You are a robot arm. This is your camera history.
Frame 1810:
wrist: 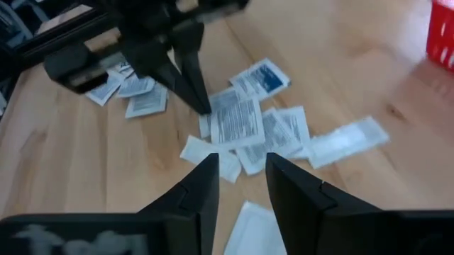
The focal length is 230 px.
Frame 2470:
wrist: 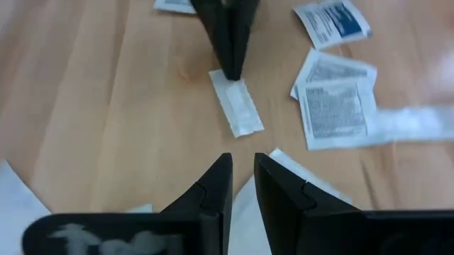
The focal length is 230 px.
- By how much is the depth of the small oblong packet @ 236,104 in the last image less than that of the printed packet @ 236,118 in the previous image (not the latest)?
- 2.1 inches.
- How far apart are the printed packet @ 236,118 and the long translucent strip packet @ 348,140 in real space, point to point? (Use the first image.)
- About 3.8 inches.
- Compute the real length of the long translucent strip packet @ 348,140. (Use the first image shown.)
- About 2.4 inches.
